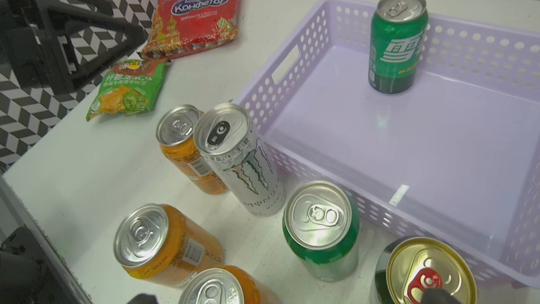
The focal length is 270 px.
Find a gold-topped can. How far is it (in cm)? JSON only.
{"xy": [418, 264], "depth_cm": 18.5}
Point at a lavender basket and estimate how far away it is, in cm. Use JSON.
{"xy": [461, 160], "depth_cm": 32.9}
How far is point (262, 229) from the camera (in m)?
0.337
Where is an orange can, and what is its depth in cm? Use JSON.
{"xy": [163, 248], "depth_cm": 23.3}
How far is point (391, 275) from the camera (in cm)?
18.7
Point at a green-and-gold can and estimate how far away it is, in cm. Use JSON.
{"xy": [399, 23], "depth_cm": 30.7}
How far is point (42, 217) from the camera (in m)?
0.421
